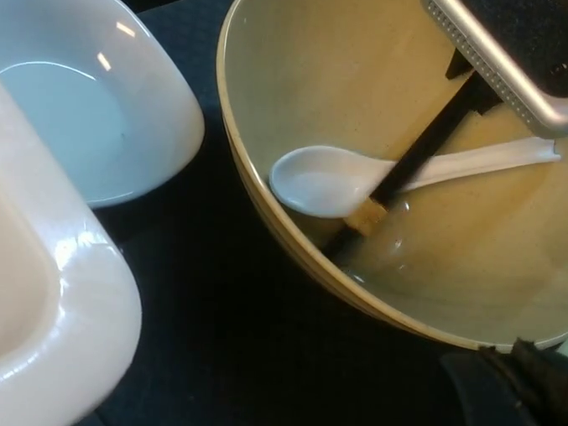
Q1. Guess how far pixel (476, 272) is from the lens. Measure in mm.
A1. It's 412 mm away.

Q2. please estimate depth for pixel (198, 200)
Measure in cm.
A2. Roughly 39.4 cm from the viewpoint.

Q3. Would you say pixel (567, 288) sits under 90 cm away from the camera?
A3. yes

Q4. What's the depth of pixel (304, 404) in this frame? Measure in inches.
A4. Maybe 14.2 in.

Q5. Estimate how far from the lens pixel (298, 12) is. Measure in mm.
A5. The camera is 399 mm from pixel (298, 12).

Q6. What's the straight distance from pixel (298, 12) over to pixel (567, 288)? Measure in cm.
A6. Approximately 19.2 cm.

